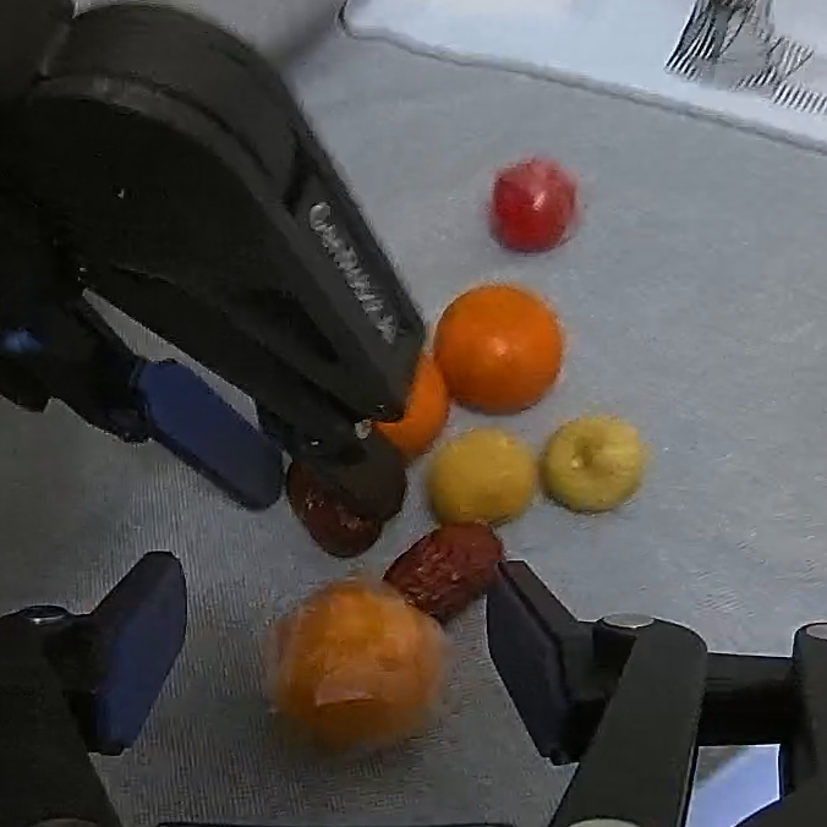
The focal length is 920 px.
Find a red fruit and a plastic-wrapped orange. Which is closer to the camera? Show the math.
Red fruit: pixel (531, 213), depth ≈ 31.1 cm
Plastic-wrapped orange: pixel (355, 661), depth ≈ 18.7 cm
Depths: 18.7 < 31.1
Closer: plastic-wrapped orange
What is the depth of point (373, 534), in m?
0.24
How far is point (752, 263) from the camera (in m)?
0.30
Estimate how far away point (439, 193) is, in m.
0.35
